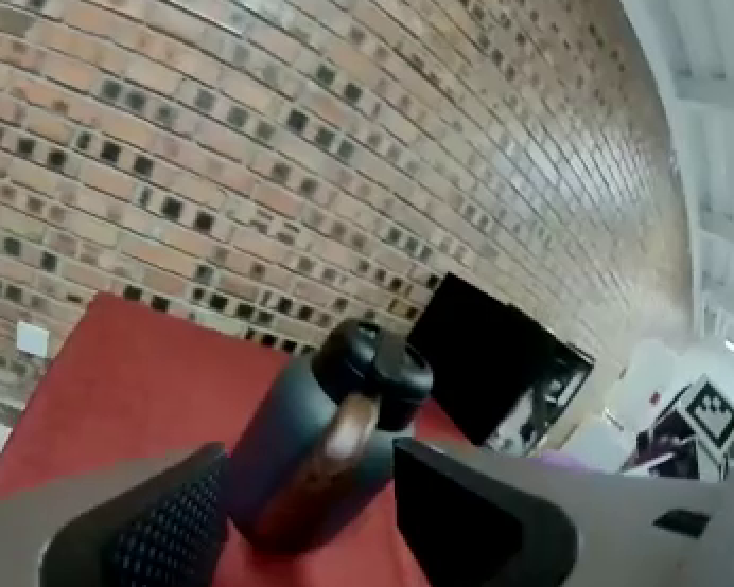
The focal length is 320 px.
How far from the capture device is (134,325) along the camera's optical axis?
396 millimetres

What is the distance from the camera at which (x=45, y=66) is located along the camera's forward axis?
13.43 inches

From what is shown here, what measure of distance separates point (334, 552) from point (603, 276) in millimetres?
1890

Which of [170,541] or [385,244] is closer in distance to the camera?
[170,541]

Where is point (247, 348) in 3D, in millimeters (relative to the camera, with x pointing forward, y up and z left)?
(538, -101, 211)

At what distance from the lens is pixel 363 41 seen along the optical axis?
621 mm

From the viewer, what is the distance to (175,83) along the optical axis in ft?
1.613

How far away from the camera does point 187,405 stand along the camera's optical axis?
343mm

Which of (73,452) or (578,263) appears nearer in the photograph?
(73,452)

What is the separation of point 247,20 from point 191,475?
771 mm

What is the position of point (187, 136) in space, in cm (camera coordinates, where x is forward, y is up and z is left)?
(55.1, 33.1, 36.5)

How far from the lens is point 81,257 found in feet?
1.776

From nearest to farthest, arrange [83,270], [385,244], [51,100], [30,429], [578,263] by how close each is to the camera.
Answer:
[30,429]
[51,100]
[83,270]
[385,244]
[578,263]

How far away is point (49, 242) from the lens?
49.2 cm

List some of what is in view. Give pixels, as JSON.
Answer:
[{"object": "kettle", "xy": [304, 437]}]

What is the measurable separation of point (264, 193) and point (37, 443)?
629 millimetres

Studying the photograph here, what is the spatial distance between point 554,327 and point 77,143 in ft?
6.383

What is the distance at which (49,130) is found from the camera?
0.403m
